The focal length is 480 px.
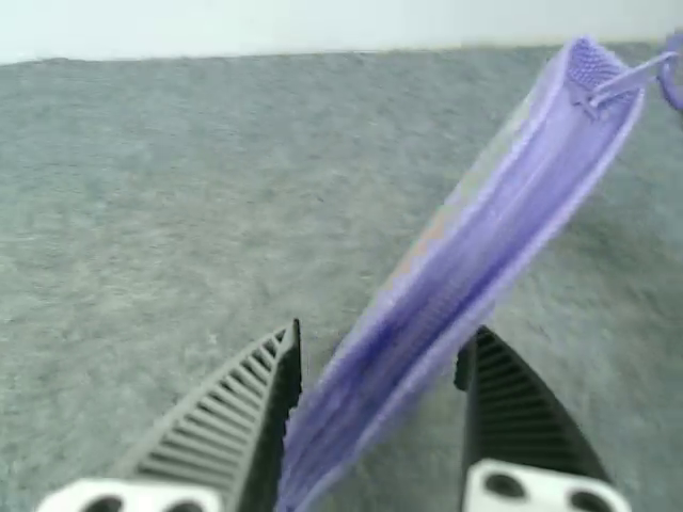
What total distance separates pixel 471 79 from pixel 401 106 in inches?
3.57

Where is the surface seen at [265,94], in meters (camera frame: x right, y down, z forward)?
(-0.067, -0.146, 0.436)

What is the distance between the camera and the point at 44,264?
0.313 m

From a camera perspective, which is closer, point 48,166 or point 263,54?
point 48,166

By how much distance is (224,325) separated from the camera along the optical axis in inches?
11.96

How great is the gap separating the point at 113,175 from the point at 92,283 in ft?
0.310

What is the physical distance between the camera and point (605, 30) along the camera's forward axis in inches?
21.33

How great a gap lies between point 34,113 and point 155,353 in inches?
9.51

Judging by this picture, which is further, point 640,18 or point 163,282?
point 640,18

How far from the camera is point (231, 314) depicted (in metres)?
0.309

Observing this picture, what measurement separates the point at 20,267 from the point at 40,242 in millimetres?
21

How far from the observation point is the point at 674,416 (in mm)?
306

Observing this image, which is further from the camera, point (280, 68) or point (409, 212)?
point (280, 68)

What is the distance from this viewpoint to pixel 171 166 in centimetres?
37.4

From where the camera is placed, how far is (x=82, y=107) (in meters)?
0.399

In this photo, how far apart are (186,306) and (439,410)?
0.557 ft

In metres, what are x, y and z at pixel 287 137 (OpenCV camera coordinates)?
(-0.044, -0.101, 0.408)

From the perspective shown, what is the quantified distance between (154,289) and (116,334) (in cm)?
3.6

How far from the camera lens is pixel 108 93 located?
41.2 centimetres

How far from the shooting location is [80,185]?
353 millimetres

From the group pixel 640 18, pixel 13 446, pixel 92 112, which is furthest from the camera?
pixel 640 18

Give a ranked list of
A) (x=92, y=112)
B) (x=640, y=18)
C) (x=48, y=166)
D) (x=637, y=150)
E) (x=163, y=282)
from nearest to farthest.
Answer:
(x=163, y=282) → (x=48, y=166) → (x=92, y=112) → (x=637, y=150) → (x=640, y=18)

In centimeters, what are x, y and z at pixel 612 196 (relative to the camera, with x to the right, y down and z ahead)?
(23.2, -5.1, 41.2)
